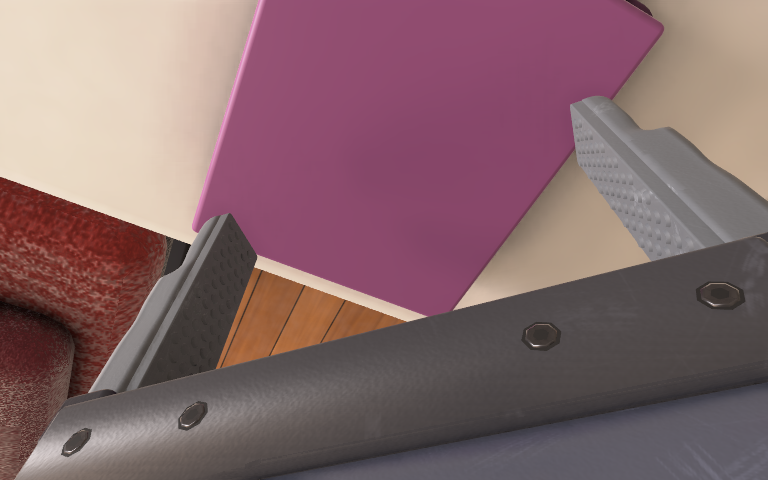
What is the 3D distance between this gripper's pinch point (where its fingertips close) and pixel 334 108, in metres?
0.047

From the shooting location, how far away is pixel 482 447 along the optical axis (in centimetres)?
5.1

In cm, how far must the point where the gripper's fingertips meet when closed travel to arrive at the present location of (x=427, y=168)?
4.3

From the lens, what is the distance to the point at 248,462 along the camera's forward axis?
0.060m

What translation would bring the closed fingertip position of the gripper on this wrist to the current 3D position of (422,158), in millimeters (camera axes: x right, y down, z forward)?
(11, -16, 36)

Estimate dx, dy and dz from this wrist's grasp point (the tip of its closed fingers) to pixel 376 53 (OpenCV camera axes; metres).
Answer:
(-0.007, -0.049, 0.013)

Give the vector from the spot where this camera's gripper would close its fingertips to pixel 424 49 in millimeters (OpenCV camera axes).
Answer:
(10, -50, 13)

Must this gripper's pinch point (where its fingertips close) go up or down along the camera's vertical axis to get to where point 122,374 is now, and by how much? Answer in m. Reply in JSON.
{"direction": "down", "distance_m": 0.046}

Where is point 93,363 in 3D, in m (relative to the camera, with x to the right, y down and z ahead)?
(-0.337, 0.143, 0.556)

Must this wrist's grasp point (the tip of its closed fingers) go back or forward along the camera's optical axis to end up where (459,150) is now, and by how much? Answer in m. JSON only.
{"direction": "forward", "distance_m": 0.034}

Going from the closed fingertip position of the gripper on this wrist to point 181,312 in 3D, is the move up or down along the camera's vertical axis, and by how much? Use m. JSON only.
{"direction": "down", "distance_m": 0.035}

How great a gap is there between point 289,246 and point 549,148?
0.387 feet

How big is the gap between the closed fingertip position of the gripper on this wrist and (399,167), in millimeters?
40

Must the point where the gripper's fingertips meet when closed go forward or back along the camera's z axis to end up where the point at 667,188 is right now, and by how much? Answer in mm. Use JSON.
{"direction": "back", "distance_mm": 61}

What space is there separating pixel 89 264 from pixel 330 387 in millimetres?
495

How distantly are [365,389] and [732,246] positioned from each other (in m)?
0.050

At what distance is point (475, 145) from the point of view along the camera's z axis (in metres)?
0.188

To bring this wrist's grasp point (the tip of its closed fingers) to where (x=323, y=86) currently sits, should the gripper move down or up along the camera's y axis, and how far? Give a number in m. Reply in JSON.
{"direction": "up", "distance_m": 0.039}

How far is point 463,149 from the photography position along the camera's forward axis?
0.620 ft

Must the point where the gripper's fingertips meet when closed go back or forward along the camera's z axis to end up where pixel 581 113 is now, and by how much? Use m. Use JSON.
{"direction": "back", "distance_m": 0.024}
